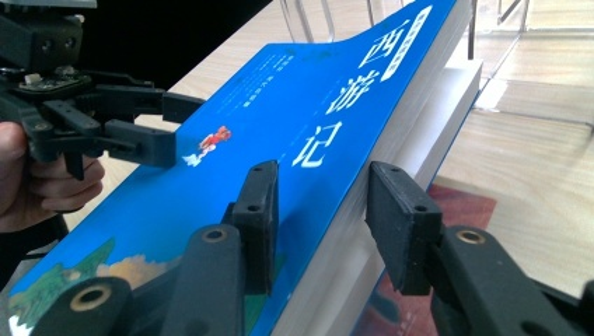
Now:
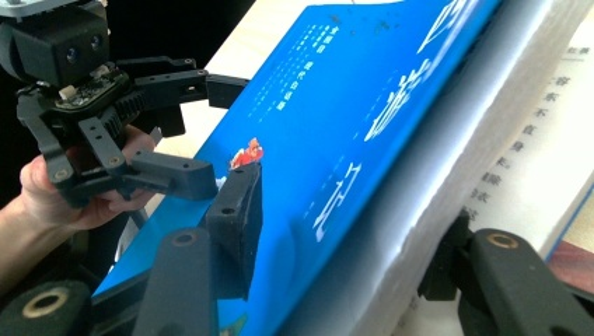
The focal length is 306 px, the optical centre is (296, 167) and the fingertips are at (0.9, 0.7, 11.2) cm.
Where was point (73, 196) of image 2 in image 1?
[46, 148]
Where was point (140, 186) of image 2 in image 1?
[109, 148]
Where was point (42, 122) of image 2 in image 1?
[10, 95]
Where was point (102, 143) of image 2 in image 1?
[74, 114]
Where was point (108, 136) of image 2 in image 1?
[78, 111]
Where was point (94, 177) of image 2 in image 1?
[68, 136]
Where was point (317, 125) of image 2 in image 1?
[280, 106]
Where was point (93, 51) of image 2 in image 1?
[65, 49]
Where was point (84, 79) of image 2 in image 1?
[50, 72]
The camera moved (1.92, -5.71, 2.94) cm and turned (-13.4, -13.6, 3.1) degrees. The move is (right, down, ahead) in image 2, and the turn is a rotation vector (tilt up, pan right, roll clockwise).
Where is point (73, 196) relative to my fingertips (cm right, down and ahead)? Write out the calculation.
In image 1: (46, 148)
Lens distortion: small
With the camera's turn undone = (46, 148) rotated by (13.4, 13.6, -3.1) degrees = (141, 92)
Disparity in y = 92 − 196 = -104 px
Pixels from centre = 92 − 167 = -75 px
Depth = (focal length × move down − pixels from centre × move ahead) / disparity = (306 × (-5.71) − (-75) × 2.94) / (-104) = (-1747.26 − (-220.5)) / (-104) = -1526.76 / (-104) = 14.7 cm
Right of the camera = (x − centre x) × depth / focal length = (73 − 296) × 14.7 / 306 = -10.7 cm
Down from the camera = (y − centre y) × depth / focal length = (196 − 167) × 14.7 / 306 = 1.4 cm
From the fingertips = (right, down, depth) − fingertips = (-10.7, 1.4, 14.7) − (0.9, 0.7, 11.2) = (-11.6, 0.7, 3.5) cm
Would closing now pinch that exact spot? no
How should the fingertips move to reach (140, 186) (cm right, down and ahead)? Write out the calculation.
In image 1: (109, 148)
Lens distortion: small
With the camera's turn undone = (109, 148) rotated by (13.4, 13.6, -3.1) degrees = (190, 87)
Disparity in y = 87 − 186 = -99 px
Pixels from centre = 87 − 167 = -80 px
Depth = (focal length × move down − pixels from centre × move ahead) / disparity = (306 × (-5.71) − (-80) × 2.94) / (-99) = (-1747.26 − (-235.2)) / (-99) = -1512.06 / (-99) = 15.3 cm
Right of the camera = (x − centre x) × depth / focal length = (140 − 296) × 15.3 / 306 = -7.8 cm
Down from the camera = (y − centre y) × depth / focal length = (186 − 167) × 15.3 / 306 = 0.9 cm
From the fingertips = (right, down, depth) − fingertips = (-7.8, 0.9, 15.3) − (0.9, 0.7, 11.2) = (-8.7, 0.2, 4.1) cm
Would closing now pinch that exact spot? no
